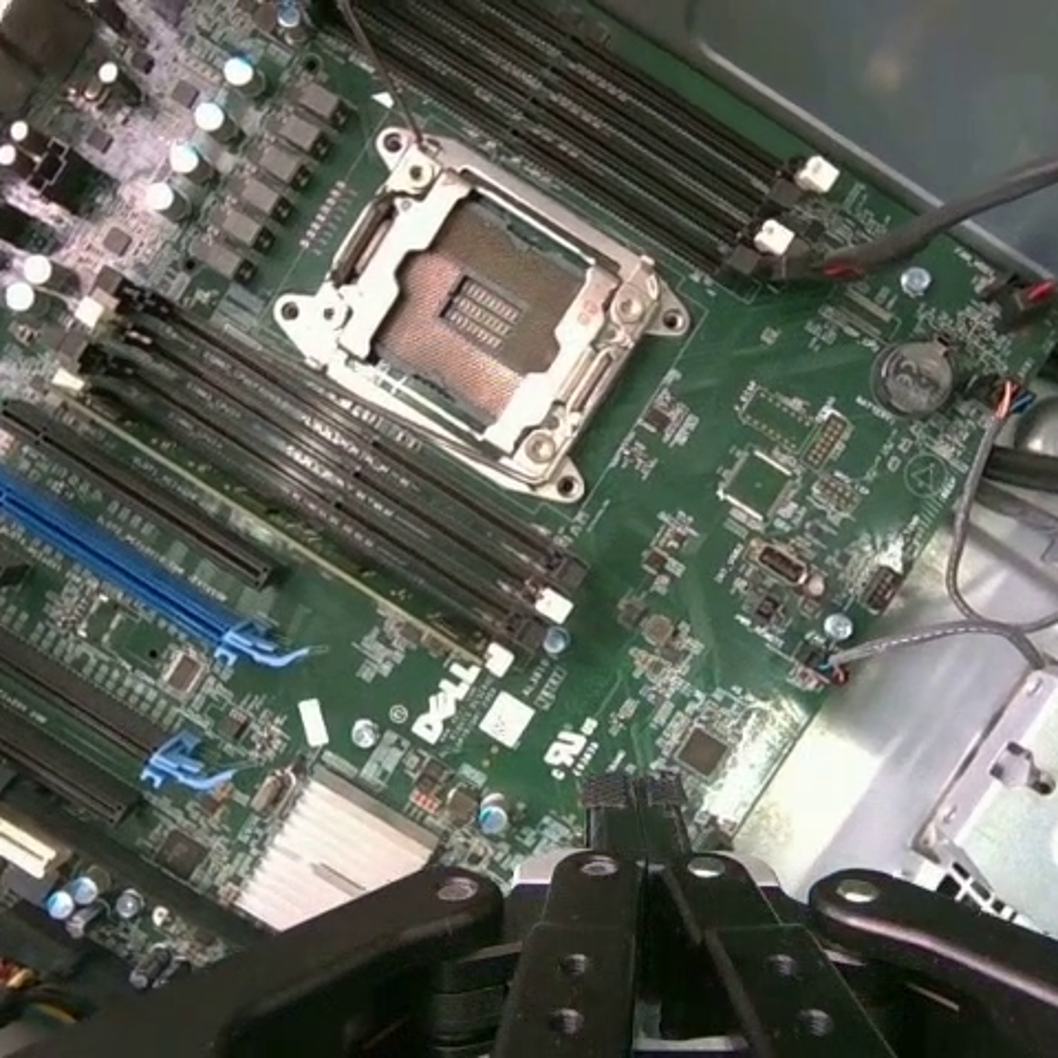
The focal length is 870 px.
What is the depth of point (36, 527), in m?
0.24
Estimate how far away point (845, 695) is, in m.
0.27
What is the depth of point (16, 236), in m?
0.25
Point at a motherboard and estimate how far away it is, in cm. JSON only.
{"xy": [375, 468], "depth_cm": 25.0}
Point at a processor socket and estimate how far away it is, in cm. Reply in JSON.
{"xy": [479, 314], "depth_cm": 24.8}
